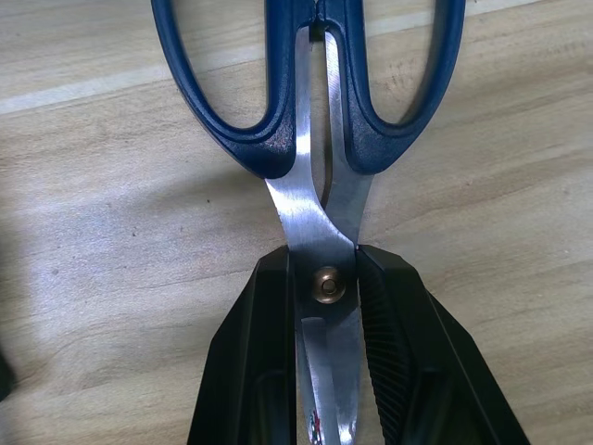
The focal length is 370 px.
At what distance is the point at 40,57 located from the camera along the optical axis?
100 mm

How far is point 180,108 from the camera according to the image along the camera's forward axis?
0.338 feet

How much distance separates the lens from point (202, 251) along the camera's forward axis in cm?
10.6

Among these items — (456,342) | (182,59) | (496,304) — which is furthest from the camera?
(496,304)

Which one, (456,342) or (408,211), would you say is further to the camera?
(408,211)

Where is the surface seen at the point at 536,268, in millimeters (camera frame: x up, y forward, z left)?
(-14, 113, -75)

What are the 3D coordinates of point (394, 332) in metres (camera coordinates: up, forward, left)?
(-0.020, 0.068, -0.018)

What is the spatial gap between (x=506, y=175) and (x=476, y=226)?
0.059 feet

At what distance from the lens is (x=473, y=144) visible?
109 mm

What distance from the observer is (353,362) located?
100 mm

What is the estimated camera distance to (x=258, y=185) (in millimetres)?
105

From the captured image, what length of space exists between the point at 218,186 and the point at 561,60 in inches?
4.34

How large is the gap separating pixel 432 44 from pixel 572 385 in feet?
0.38

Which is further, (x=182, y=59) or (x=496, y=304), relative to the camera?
(x=496, y=304)

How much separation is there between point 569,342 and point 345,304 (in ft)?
0.26

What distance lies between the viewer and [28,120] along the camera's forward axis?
3.98 inches

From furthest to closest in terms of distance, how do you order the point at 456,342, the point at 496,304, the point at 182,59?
1. the point at 496,304
2. the point at 182,59
3. the point at 456,342

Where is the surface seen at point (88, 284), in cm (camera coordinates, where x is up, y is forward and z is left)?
(-1.7, 10.5, 6.0)

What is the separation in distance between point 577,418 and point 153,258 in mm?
143

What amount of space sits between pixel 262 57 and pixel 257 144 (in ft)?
0.09

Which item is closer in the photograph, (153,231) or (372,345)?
(372,345)

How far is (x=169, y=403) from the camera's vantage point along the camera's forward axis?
110mm

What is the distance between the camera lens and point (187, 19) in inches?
3.90
